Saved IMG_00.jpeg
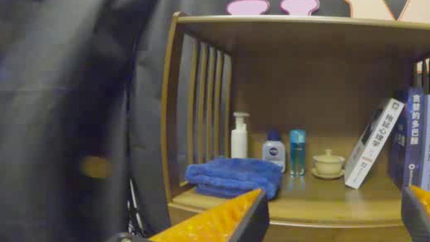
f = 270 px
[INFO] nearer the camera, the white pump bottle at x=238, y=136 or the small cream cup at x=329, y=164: the small cream cup
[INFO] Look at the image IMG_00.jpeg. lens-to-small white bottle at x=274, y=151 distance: 70 cm
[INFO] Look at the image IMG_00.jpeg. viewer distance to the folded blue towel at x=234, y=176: 52 cm
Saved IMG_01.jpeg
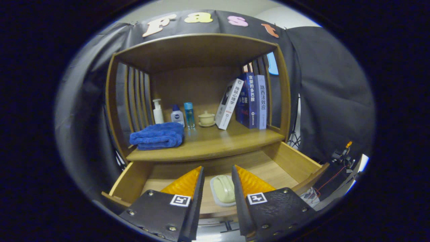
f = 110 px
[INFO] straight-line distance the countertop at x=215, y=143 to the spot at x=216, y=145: 2 cm
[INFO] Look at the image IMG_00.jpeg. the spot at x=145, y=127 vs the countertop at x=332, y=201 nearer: the countertop at x=332, y=201
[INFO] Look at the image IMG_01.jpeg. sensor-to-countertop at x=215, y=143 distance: 33 cm
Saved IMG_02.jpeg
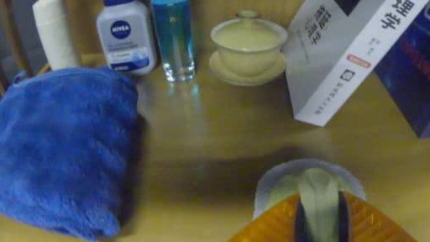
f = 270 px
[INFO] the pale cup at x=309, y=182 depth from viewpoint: 14 cm
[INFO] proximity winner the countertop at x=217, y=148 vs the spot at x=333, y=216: the spot at x=333, y=216
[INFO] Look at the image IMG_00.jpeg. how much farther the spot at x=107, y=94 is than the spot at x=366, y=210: 47 cm
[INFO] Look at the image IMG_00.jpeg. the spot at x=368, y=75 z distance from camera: 65 cm
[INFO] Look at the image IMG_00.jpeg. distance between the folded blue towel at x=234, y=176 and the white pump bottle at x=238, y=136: 21 cm
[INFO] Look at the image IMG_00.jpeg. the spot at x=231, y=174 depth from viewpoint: 53 cm
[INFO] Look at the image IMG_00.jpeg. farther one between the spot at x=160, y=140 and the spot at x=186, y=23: the spot at x=160, y=140
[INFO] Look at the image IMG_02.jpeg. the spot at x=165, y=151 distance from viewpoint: 24 cm
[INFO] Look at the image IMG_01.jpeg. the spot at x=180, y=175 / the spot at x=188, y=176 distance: 26 cm
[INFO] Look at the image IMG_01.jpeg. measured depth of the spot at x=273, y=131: 37 cm
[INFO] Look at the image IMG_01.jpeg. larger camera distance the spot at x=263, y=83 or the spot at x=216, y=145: the spot at x=263, y=83
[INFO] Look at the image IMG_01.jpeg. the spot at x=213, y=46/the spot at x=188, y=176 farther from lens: the spot at x=213, y=46
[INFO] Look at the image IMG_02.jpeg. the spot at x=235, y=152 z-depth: 23 cm
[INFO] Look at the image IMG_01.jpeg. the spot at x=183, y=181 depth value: 10 cm
